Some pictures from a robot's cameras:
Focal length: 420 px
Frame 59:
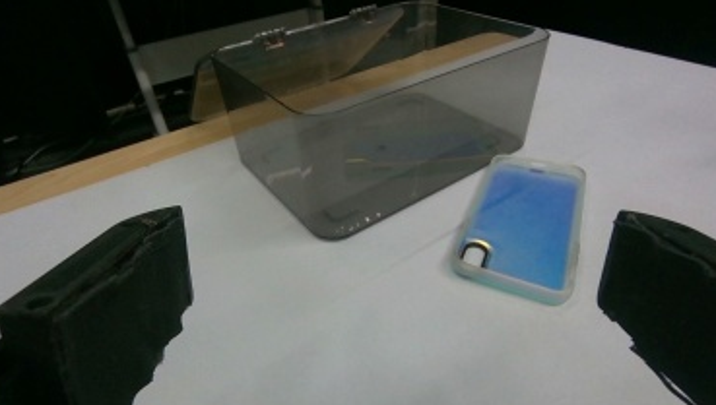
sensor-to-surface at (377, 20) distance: 16.9 in
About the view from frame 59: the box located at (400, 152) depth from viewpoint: 11.4 in
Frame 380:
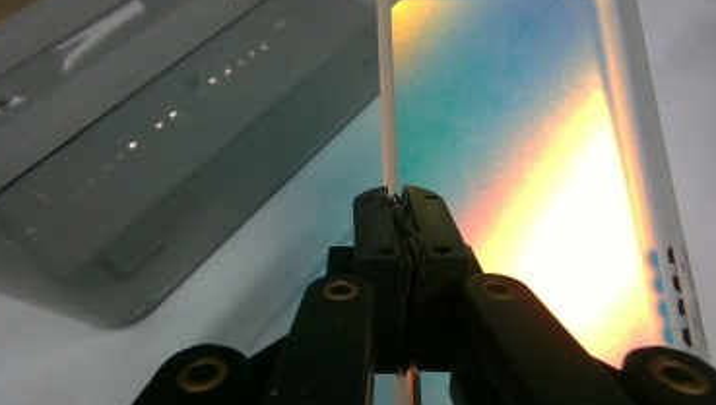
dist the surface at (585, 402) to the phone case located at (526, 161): 4.3 in
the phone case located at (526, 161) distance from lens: 5.8 in
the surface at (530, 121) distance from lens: 6.0 in
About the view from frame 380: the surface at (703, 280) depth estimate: 7.6 in
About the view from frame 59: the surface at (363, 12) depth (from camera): 16.4 in
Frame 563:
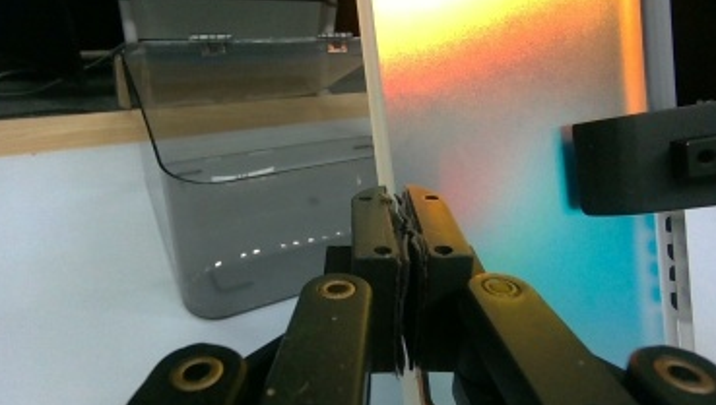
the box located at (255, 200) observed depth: 7.7 in
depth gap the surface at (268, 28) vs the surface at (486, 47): 63.5 in
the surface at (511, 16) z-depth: 5.0 in
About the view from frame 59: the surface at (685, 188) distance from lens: 12.9 in
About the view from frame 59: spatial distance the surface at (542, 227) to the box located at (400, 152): 4.5 in
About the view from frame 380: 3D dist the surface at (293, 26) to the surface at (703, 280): 9.9 in
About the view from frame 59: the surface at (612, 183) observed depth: 13.3 in
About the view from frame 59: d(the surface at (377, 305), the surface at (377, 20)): 12.0 in
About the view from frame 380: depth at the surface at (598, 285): 5.1 in
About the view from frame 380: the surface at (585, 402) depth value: 1.9 in
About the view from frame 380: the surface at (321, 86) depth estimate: 9.2 in
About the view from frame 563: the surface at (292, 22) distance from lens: 69.7 in
